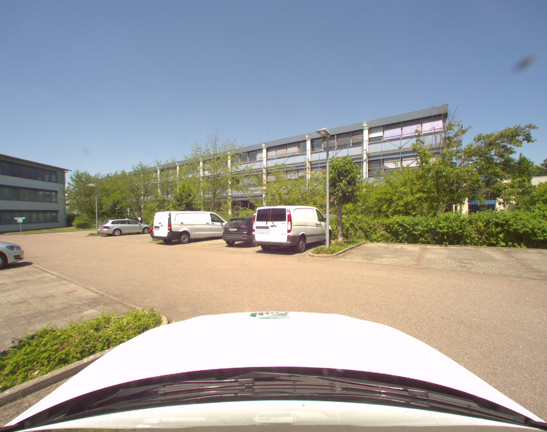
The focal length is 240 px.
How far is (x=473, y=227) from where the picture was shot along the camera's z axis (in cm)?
1043

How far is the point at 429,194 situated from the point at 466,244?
9.76ft

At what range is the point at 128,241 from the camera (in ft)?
51.3

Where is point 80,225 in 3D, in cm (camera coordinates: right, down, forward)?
(-2874, 136, 3478)

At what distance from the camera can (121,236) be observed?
67.0 ft

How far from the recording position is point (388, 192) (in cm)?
1278

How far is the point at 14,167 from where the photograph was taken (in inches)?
1252

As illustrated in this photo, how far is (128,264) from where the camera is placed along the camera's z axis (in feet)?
26.2

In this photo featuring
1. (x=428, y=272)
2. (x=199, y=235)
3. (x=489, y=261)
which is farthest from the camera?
(x=199, y=235)

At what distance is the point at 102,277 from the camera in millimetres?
6309

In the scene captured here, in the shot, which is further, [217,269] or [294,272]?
[217,269]

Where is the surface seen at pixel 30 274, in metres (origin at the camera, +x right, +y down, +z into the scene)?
(-7.24, 1.73, 6.86)

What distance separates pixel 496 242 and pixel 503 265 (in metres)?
4.25

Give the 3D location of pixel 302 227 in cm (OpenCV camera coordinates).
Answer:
(116, 46, 974)

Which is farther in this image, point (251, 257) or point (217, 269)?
point (251, 257)

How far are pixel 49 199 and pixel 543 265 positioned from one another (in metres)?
53.4

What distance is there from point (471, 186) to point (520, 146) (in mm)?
2374

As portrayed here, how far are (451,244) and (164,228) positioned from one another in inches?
557

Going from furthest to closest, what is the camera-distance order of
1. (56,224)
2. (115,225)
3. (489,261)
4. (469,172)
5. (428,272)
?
(56,224), (115,225), (469,172), (489,261), (428,272)

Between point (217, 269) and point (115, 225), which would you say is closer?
point (217, 269)

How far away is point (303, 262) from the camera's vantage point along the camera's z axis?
765cm

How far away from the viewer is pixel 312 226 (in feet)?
34.7

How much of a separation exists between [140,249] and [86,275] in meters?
5.23
